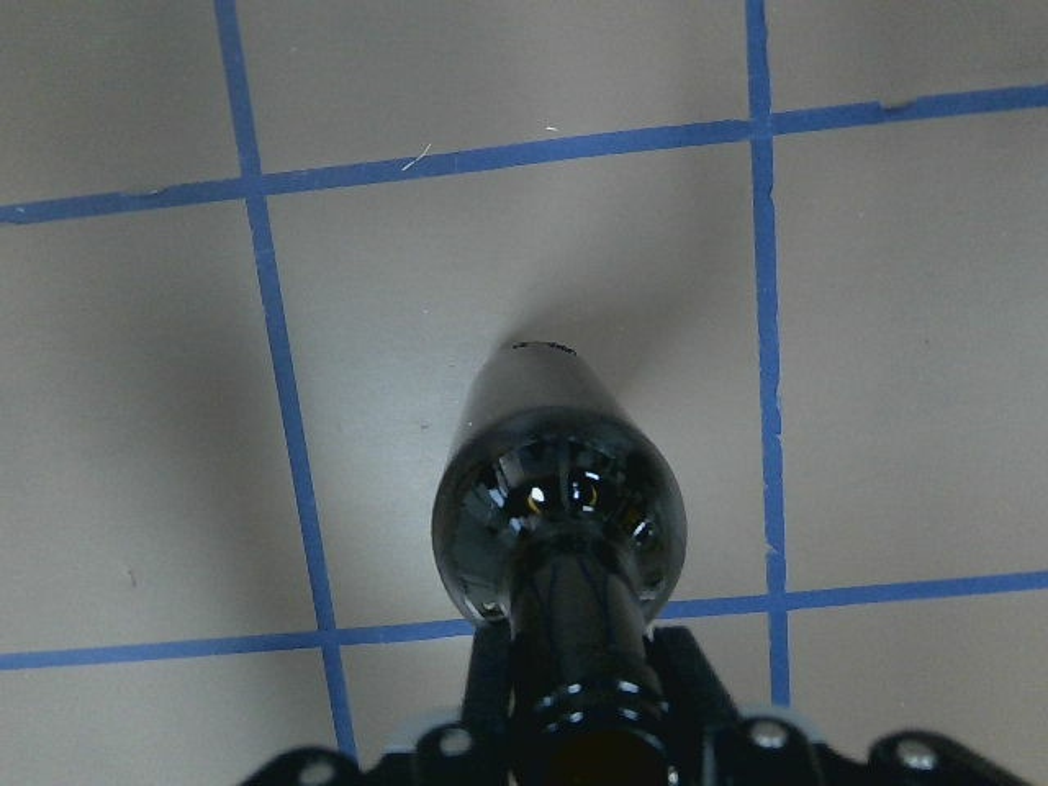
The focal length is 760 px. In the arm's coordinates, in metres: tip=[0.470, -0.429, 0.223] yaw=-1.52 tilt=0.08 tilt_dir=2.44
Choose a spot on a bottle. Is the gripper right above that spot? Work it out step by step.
Bottle: at (559, 508)
Spot straight below the gripper: (578, 439)
Error right in the image ~ -0.007 m
Error up in the image ~ 0.024 m (measured in the arm's xy plane; from this camera angle, the point appears below the landing spot)
Image right, in the arm's axes = (cos(yaw), sin(yaw)) = (cos(-1.52), sin(-1.52)) = (0.051, -0.999)
Image up, in the arm's axes = (-sin(yaw), cos(yaw)) = (0.999, 0.051)
Move = error right * image right + error up * image up = -0.007 * (0.051, -0.999) + 0.024 * (0.999, 0.051) = (0.024, 0.008) m
Goal = tip + move = (0.470, -0.429) + (0.024, 0.008) = (0.494, -0.421) m
Length of the move = sqrt(0.024**2 + 0.008**2) = 0.025 m
Lined up (within 0.02 m)? 0.025 >= 0.02, so no
